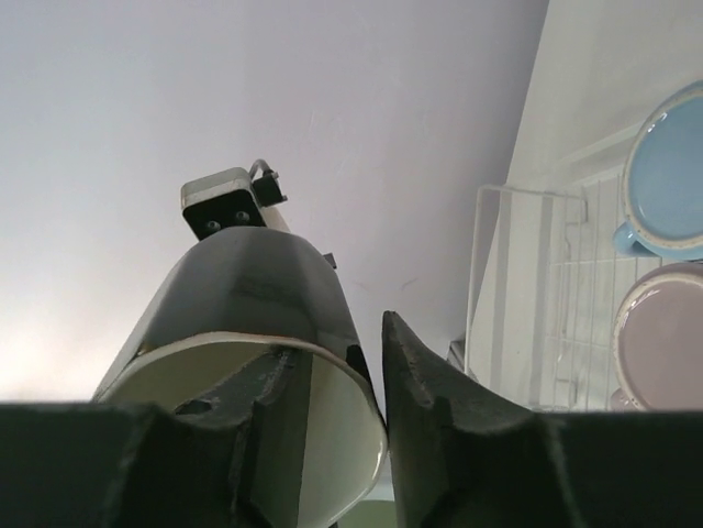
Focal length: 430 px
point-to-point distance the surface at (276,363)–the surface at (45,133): 758 millimetres
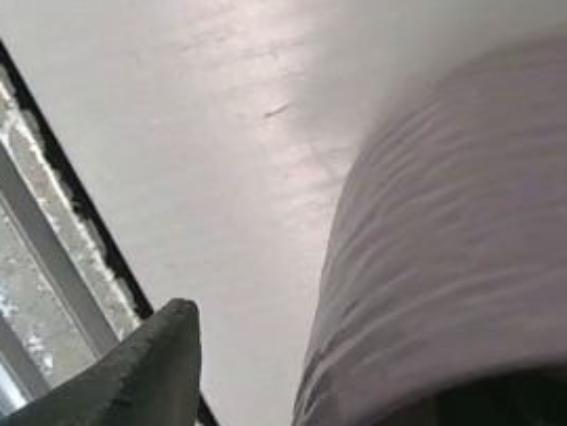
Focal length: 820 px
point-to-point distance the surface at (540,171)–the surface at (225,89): 78 millimetres
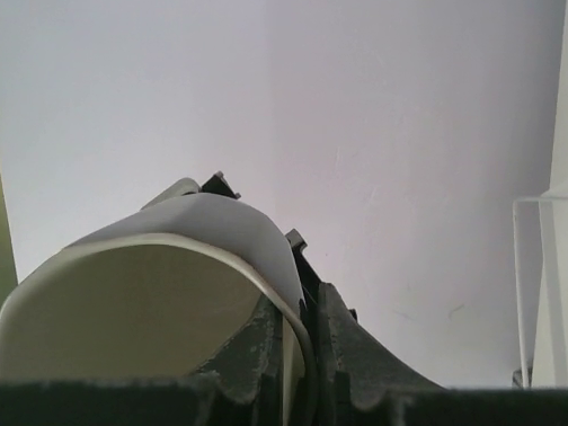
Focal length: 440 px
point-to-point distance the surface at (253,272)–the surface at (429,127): 678 millimetres
